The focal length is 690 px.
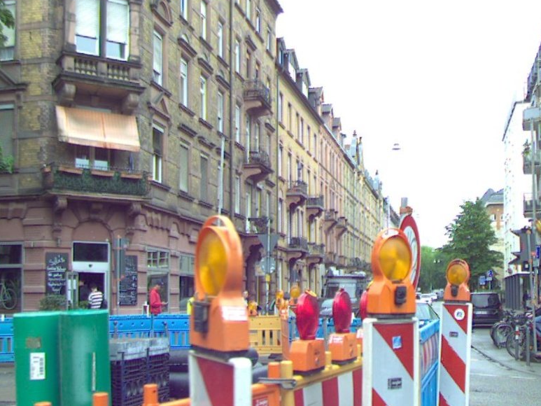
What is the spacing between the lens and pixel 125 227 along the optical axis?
23094mm

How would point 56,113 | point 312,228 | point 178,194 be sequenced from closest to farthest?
point 56,113, point 178,194, point 312,228

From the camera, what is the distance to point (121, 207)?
23206 millimetres

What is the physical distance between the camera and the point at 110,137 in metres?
22.5

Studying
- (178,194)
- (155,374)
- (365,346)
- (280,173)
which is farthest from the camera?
(280,173)

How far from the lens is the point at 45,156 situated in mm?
22175

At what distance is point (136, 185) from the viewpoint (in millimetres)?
22725

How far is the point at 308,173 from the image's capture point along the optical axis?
5407 cm

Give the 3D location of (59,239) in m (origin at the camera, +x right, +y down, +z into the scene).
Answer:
(-6.70, 1.11, 21.93)

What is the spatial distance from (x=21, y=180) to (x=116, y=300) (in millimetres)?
4770

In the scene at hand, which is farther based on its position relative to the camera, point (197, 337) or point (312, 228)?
point (312, 228)

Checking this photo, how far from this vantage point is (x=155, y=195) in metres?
24.9

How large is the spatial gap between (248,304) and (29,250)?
1660 centimetres

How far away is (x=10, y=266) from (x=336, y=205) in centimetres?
4753

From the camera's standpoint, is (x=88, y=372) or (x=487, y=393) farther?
(x=487, y=393)

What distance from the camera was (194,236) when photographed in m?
28.8

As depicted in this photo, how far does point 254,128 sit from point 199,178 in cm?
943

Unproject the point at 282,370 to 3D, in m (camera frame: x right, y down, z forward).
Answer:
(0.23, 3.19, 13.53)

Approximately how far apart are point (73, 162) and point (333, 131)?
159ft

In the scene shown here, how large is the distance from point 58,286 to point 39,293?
60cm

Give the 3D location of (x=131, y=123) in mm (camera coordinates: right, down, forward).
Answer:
(-4579, -2498, 23178)

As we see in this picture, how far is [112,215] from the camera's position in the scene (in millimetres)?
23057

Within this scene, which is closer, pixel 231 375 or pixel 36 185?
pixel 231 375
